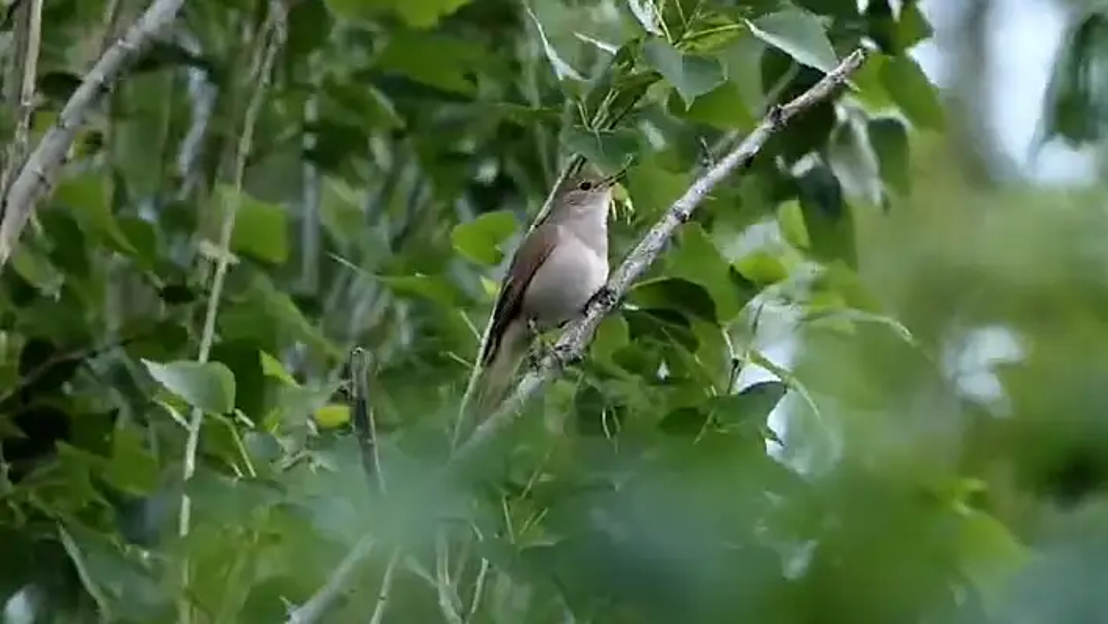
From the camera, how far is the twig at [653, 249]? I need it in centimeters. Approx. 116.9 centimeters.
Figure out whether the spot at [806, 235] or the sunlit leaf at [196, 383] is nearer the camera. The sunlit leaf at [196, 383].
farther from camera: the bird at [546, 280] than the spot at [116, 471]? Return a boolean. True
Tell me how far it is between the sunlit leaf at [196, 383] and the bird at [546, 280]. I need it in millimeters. Approx. 461 millimeters.
